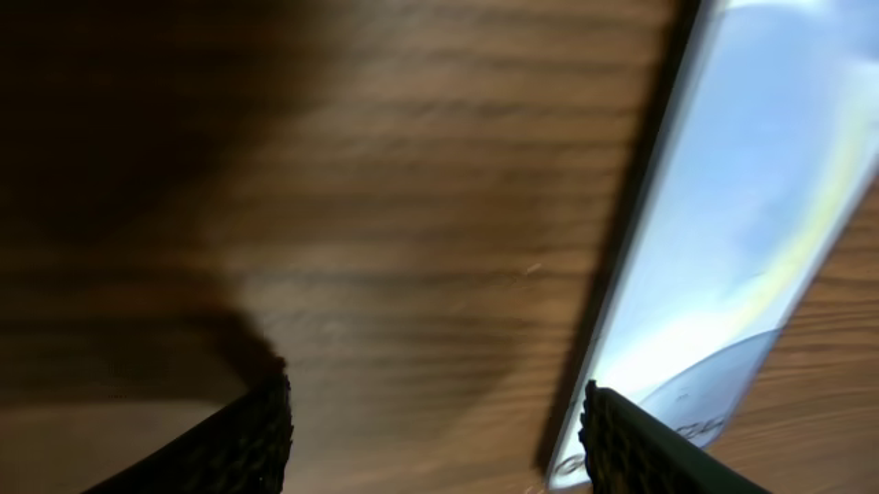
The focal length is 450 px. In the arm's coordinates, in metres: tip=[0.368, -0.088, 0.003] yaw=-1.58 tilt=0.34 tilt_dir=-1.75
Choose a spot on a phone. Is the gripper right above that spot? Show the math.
Phone: pixel (761, 162)
Spot straight below the gripper: (417, 362)
Error right in the image ≈ 0.081 m
Error up in the image ≈ 0.044 m
Image right, in the arm's axes = (cos(yaw), sin(yaw)) = (cos(-1.58), sin(-1.58)) = (-0.009, -1.000)
Image up, in the arm's axes = (-sin(yaw), cos(yaw)) = (1.000, -0.009)
Move = error right × image right + error up × image up = 0.081 × (-0.009, -1.000) + 0.044 × (1.000, -0.009) = (0.043, -0.081) m
Goal = tip + move = (0.368, -0.088) + (0.043, -0.081) = (0.411, -0.169) m
Distance to move = √(0.043² + (-0.081)²) = 0.092 m
Lined up (within 0.02 m)? 0.092 ≥ 0.02, so no
